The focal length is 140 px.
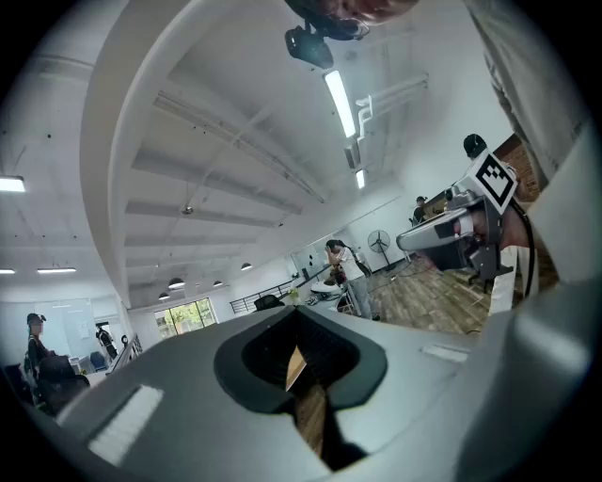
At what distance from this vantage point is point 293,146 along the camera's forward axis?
256.5 centimetres

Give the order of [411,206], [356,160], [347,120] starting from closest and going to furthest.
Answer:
[347,120] < [356,160] < [411,206]

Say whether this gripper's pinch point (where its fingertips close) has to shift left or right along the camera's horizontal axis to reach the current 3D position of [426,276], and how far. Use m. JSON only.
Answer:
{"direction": "right", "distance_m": 2.889}

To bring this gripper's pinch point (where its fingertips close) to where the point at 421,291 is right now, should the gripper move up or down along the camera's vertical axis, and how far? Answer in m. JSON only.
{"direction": "down", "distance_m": 0.932}

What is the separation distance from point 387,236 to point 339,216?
1899 mm

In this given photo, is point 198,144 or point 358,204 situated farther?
point 358,204

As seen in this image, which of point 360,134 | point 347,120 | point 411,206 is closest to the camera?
point 347,120

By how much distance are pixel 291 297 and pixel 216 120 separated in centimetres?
288.3

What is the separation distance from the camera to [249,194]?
3.52 metres

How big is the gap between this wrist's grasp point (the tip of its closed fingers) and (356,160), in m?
3.15

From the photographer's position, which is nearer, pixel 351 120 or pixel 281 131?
pixel 351 120

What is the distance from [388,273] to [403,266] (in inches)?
22.30

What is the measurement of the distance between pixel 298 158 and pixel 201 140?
198.7cm

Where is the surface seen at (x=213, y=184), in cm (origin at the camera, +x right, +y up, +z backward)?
(-178.1, 119.4, -266.2)

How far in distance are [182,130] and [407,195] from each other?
6.30 m

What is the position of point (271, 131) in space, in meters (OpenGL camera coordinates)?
(-0.449, 1.868, -2.070)

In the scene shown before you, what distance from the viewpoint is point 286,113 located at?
5.925 feet

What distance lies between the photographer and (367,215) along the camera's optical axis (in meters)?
4.89

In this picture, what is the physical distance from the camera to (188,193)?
8.825ft

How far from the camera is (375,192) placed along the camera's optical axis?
4.71 metres

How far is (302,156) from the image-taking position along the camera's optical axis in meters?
2.93

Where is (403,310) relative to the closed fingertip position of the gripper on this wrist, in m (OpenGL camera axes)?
(1.816, -1.164, -1.867)

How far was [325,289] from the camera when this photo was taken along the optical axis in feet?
6.62

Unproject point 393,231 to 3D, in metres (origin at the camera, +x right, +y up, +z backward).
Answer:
(3.432, 0.316, -4.507)

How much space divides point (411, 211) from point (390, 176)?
4.841 ft

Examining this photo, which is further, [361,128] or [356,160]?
[356,160]

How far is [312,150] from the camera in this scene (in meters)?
2.81
